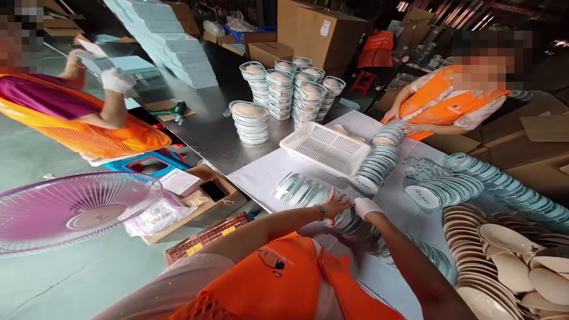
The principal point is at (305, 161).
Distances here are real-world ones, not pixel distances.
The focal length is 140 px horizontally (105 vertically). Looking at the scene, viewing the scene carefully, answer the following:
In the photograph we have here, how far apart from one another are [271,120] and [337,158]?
61.3 centimetres

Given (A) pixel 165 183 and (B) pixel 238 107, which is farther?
(A) pixel 165 183

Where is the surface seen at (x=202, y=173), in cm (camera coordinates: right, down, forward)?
(-69.1, 10.5, 94.5)

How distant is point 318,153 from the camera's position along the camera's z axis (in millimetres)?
817

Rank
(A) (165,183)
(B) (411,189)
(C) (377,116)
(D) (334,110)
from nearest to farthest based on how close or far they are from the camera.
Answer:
(B) (411,189) → (A) (165,183) → (D) (334,110) → (C) (377,116)

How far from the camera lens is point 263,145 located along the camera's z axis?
87.2 centimetres

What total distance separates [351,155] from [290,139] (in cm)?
37.5

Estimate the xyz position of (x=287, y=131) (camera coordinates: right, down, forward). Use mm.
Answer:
(-143, -301, 1093)

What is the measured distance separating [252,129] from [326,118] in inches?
25.96

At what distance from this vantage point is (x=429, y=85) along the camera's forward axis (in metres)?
0.837

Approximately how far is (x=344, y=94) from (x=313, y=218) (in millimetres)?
3280

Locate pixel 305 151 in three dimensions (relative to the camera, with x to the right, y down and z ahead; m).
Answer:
(0.002, -0.078, 0.818)

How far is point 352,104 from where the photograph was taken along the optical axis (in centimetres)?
140.4

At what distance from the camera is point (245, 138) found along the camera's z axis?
0.770 metres

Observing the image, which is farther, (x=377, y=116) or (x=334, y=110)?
(x=377, y=116)

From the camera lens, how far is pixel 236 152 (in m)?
0.762

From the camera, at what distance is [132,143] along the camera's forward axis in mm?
911

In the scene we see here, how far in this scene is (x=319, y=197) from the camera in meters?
0.531

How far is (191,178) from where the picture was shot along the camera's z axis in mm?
825

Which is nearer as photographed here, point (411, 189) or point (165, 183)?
point (411, 189)

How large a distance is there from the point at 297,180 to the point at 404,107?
1029mm

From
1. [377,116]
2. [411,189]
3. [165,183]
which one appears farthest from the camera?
[377,116]

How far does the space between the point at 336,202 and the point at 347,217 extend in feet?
0.283
